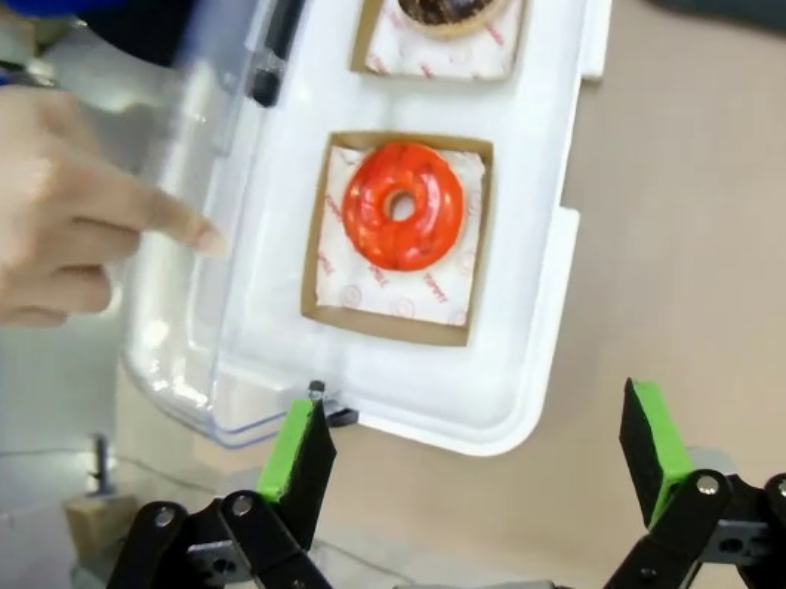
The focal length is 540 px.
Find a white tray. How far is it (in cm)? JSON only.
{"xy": [247, 355], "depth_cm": 43.2}
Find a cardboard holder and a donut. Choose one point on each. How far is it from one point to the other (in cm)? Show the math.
Cardboard holder: at (369, 323), depth ≈ 38.7 cm
Donut: at (398, 170), depth ≈ 37.2 cm
Offset in the image plane ≈ 11.1 cm
Depth offset = 38.7 - 37.2 = 1.5 cm
Total distance = √(offset in the image plane² + depth offset²) = √(11.1² + 1.5²) = 11.2 cm
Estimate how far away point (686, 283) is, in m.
0.348
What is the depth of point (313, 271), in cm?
40.1
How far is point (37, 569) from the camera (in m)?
1.334
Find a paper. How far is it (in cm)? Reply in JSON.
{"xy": [435, 293], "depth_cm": 39.6}
